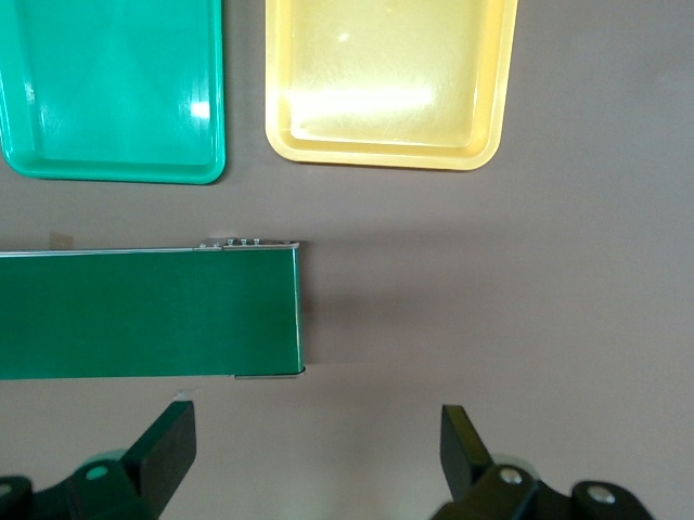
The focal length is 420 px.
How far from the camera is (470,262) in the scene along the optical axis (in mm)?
533

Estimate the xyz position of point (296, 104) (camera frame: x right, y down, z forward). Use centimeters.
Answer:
(-6.2, -18.3, 48.6)

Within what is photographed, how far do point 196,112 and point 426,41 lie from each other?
276mm

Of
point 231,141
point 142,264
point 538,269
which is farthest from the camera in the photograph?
point 538,269

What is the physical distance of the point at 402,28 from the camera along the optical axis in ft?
1.53

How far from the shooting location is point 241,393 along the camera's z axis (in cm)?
57.6

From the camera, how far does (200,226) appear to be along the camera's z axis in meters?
0.52

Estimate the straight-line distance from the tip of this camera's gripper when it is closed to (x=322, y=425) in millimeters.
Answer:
458

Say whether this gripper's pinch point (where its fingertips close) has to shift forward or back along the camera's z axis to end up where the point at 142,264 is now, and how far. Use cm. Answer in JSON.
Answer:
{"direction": "forward", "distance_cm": 29.7}

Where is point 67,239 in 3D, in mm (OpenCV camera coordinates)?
(-355, -28, 523)

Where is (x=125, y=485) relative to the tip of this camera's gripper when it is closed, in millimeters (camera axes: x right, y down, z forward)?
(-45, -4, -61)

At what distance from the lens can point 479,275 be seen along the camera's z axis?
0.54 metres

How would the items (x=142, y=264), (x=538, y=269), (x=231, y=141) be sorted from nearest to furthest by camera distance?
(x=142, y=264) < (x=231, y=141) < (x=538, y=269)

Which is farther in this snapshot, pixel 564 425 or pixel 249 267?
pixel 564 425

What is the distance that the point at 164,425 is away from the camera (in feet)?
0.42

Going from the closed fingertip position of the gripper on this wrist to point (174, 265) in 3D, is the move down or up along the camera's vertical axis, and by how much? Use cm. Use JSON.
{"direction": "up", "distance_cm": 5.5}

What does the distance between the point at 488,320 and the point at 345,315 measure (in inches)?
7.42

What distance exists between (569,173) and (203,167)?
44.2 centimetres

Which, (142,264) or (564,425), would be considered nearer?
(142,264)

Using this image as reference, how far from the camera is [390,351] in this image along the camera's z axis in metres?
0.56

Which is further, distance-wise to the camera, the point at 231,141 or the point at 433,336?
the point at 433,336

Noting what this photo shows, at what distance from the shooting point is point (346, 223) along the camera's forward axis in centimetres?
52.1

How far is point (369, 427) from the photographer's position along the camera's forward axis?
589mm

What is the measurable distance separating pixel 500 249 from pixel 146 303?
0.43 m

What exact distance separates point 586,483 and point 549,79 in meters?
0.50

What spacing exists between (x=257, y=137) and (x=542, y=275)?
15.61 inches

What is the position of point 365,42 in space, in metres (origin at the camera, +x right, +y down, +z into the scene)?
(0.018, -0.248, 0.471)
